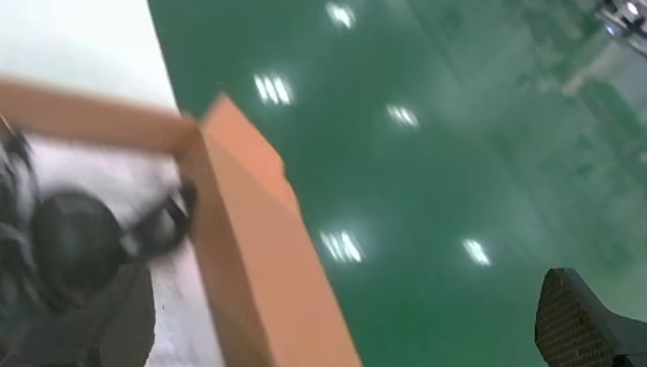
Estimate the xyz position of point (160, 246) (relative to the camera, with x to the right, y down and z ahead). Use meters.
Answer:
(-0.114, 0.045, 0.425)

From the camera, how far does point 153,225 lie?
1.407 ft

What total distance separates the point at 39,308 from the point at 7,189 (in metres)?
0.093

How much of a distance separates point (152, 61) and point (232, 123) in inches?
4.31

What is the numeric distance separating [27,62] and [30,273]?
0.210m

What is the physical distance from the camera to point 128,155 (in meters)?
0.495

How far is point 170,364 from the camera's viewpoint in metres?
0.405

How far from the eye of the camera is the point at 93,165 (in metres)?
0.471

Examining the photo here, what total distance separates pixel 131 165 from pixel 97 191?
0.042 meters

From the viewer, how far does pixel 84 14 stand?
1.906 ft

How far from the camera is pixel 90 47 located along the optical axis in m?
0.556

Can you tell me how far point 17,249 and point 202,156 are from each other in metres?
0.160

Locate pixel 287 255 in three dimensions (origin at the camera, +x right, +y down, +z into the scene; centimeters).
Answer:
(-3.1, 6.0, 50.9)

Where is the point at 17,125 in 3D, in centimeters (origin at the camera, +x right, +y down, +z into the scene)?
(-22.1, -4.1, 44.3)

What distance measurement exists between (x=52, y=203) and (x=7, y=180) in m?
0.045

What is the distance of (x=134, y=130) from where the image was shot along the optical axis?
1.598 feet

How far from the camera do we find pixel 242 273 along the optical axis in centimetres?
44.4

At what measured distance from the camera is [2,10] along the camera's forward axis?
53.1 centimetres
